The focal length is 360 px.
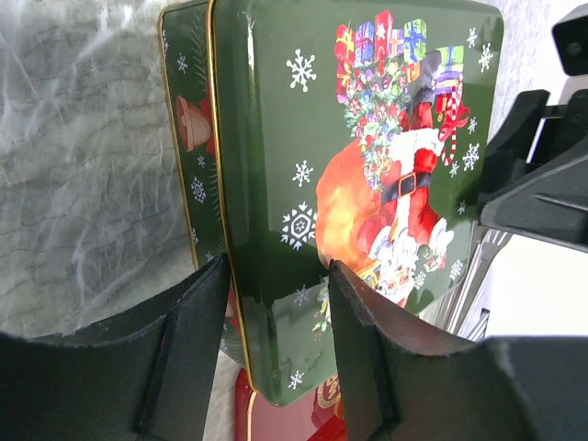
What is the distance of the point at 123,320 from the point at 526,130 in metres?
0.279

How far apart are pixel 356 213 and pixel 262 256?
0.158 feet

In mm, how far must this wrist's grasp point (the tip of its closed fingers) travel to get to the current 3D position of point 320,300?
24

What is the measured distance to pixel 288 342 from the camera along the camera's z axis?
0.148 metres

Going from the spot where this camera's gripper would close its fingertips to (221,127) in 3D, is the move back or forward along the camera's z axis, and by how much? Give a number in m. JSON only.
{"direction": "back", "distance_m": 0.029}

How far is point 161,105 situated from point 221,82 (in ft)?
0.145

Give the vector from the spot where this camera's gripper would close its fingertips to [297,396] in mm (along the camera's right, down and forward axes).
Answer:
(8, 60, 12)

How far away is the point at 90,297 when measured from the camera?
0.468 ft

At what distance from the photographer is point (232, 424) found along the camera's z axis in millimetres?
228

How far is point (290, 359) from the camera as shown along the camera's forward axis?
0.497 ft

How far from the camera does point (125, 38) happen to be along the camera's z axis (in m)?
0.129

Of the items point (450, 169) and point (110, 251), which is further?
point (450, 169)

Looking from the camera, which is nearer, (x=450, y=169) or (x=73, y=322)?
(x=73, y=322)

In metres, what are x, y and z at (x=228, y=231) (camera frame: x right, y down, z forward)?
(-0.024, 0.003, 0.136)

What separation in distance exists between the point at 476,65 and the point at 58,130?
0.191 meters

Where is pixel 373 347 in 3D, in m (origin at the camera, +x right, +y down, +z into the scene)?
(0.016, 0.024, 0.069)

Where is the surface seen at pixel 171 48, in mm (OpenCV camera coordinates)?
(-44, -63, 128)

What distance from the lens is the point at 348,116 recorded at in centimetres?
13.4

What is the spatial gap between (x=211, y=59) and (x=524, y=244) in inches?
30.30

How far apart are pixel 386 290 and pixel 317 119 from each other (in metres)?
0.102

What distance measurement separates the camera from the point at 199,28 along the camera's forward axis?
0.114 m

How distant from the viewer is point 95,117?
0.128m

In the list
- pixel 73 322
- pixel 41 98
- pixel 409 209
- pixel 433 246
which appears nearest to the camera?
pixel 41 98

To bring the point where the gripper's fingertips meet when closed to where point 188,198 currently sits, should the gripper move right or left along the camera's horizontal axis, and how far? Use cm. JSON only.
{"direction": "left", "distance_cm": 3.9}

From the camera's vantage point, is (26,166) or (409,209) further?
(409,209)

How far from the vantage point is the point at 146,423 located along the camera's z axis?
0.234 feet

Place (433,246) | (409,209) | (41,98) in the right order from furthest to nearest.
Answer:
(433,246), (409,209), (41,98)
